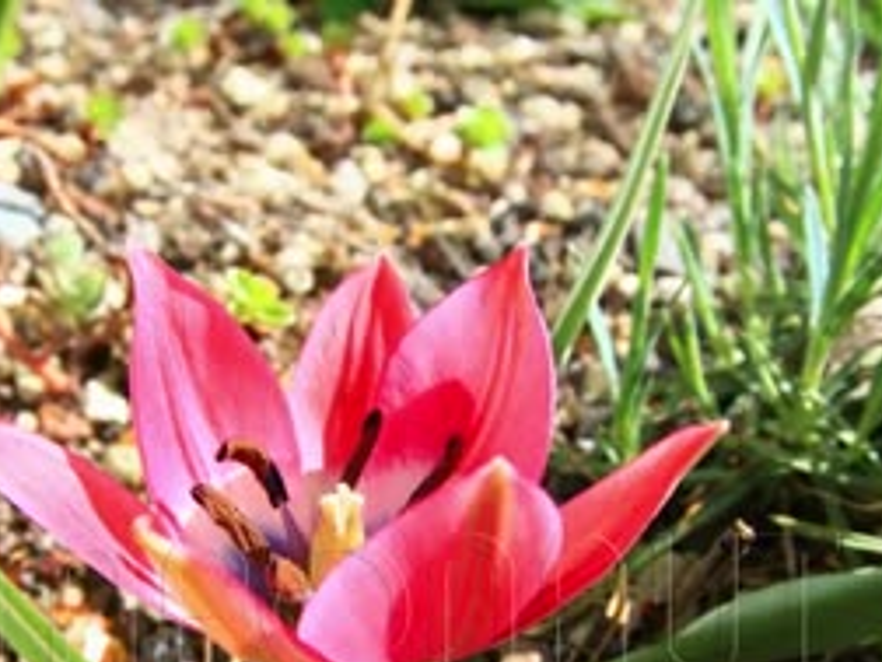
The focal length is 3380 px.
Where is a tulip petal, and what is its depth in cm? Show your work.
Location: (197, 387)
Endpoints: (145, 250), (222, 474)
Apparent size = sqrt((222 - 145)**2 + (474 - 250)**2) = 237 px
Real size ~ 2.2 cm
Depth = focal length * real size / apparent size = 3380 * 2.2 / 237 = 31.4 cm
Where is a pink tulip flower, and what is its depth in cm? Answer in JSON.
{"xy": [337, 474], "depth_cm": 31.4}
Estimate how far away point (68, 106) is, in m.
0.436
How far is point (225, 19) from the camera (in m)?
0.458
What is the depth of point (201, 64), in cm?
44.7
